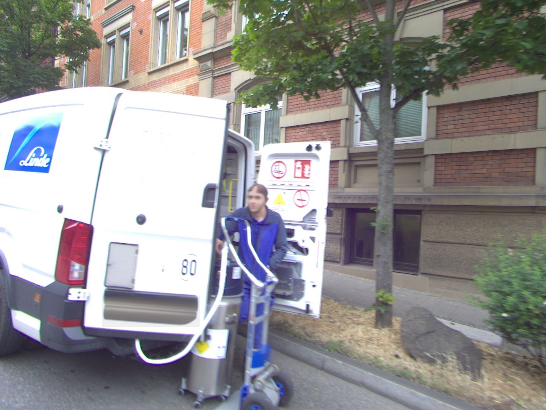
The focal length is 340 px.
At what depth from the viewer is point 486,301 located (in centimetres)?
557

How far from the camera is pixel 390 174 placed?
13.0 feet

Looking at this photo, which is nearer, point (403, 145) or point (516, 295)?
point (516, 295)

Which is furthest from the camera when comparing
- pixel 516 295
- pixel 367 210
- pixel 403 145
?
pixel 367 210

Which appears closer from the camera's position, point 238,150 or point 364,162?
point 238,150

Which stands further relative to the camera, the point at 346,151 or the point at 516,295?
the point at 346,151

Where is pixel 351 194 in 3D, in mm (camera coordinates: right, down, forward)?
(1756, -218, 7411)

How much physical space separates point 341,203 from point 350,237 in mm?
809

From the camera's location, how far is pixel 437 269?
6.18 m

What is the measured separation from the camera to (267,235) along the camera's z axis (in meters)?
3.10

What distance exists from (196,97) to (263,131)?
7.24 metres

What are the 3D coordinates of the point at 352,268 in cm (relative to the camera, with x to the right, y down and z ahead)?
(177, 134, 731)

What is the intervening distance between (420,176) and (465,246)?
1.66 m

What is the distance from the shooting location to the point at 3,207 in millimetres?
3185

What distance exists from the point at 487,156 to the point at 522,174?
0.63m

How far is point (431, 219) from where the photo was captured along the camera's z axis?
20.9 ft

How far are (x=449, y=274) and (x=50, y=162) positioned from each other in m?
6.19

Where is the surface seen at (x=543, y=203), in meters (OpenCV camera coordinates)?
(4.37, -0.02, 5.15)

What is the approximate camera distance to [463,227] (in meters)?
5.98

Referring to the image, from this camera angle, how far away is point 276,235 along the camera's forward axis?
10.2ft

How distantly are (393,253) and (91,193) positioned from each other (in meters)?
3.14

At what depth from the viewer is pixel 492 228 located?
18.6 feet

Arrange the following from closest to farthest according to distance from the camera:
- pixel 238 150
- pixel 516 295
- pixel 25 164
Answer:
pixel 516 295
pixel 25 164
pixel 238 150
